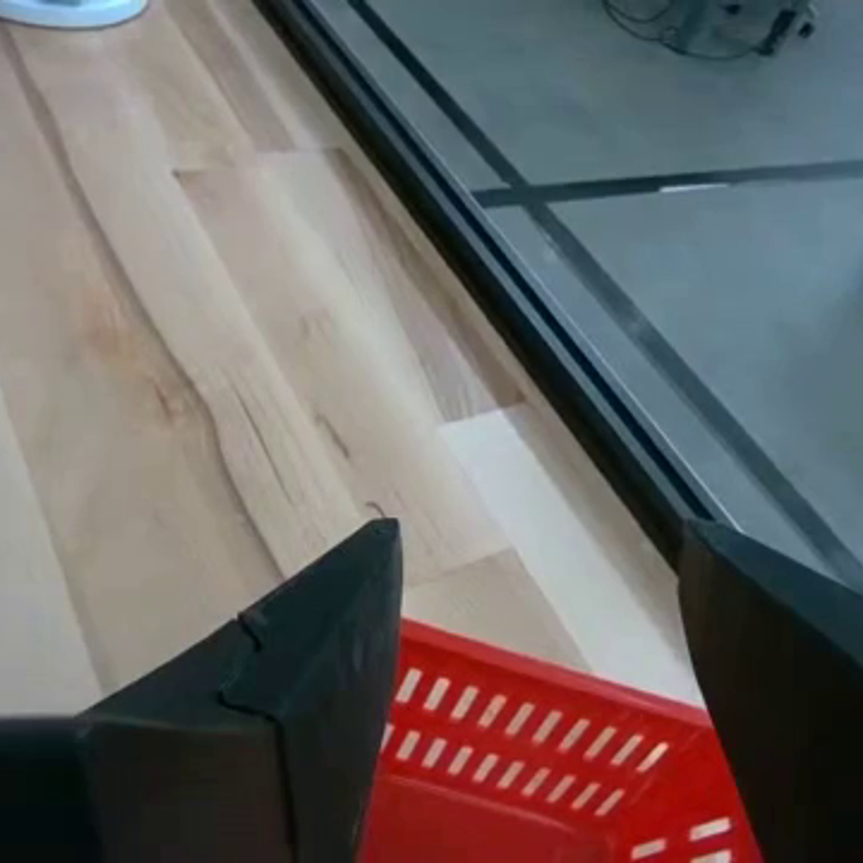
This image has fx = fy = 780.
**Current distance from fingertips to the red basket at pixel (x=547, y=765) in centimetres?**
Straight-line range from the fingertips to the red basket: 11.0 cm.

